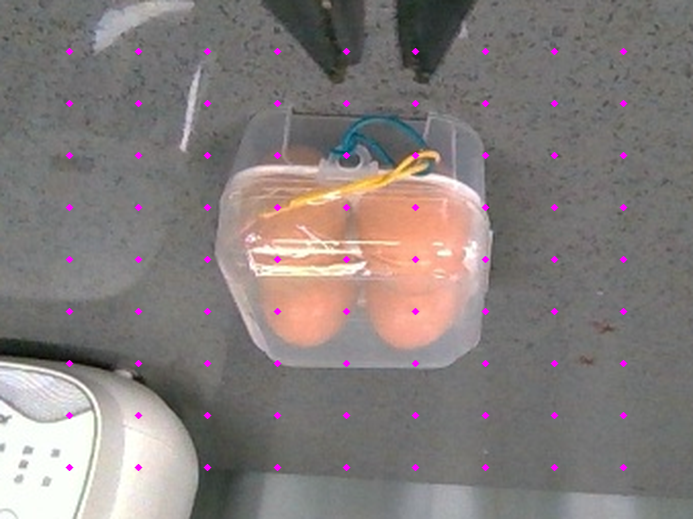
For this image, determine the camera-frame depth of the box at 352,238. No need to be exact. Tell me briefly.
Its depth is about 29 cm.
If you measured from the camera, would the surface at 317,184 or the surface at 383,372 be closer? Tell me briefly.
It's the surface at 317,184.
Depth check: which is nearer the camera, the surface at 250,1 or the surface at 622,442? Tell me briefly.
The surface at 250,1 sits closer.
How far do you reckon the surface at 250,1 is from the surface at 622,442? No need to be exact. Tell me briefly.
About 47 cm apart.
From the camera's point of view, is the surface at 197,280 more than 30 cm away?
yes
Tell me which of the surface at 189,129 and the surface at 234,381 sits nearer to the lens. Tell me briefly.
The surface at 189,129 is closest.
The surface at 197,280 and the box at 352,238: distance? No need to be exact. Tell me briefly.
Roughly 17 cm in a straight line.
